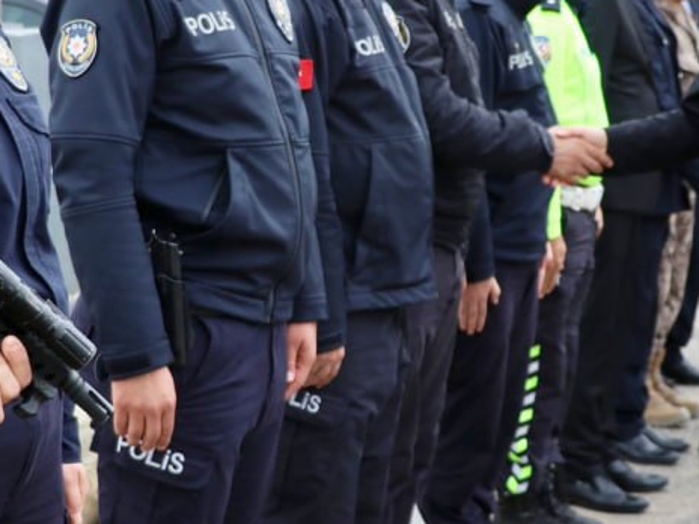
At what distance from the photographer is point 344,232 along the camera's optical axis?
13.9 feet

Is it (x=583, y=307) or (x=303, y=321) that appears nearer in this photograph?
(x=303, y=321)

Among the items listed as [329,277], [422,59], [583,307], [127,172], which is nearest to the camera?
[127,172]

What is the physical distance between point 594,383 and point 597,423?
0.50 feet

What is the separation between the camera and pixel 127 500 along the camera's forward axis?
11.4 ft

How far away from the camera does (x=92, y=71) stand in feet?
10.9

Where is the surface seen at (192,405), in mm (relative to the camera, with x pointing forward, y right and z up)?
(3460, -296, -270)

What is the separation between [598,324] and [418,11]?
247cm

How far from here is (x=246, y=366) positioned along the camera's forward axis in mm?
3527

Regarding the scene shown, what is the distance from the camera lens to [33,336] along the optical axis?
252 cm

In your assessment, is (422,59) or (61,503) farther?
(422,59)

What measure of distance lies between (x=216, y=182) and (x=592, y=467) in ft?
12.5

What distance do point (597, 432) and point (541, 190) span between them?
62.2 inches

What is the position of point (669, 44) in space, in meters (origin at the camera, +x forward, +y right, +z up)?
(7.62, 1.31, 0.89)

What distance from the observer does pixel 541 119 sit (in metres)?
5.81

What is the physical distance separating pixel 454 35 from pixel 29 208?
252cm

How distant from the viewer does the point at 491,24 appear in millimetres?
5616

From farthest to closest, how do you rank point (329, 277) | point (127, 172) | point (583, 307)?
point (583, 307) > point (329, 277) > point (127, 172)

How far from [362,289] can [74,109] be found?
3.54 feet

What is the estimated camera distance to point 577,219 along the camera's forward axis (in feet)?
21.5

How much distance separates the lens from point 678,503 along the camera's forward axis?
697cm

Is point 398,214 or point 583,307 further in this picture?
point 583,307

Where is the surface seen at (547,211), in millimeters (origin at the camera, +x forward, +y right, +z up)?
(5837, 624, 159)
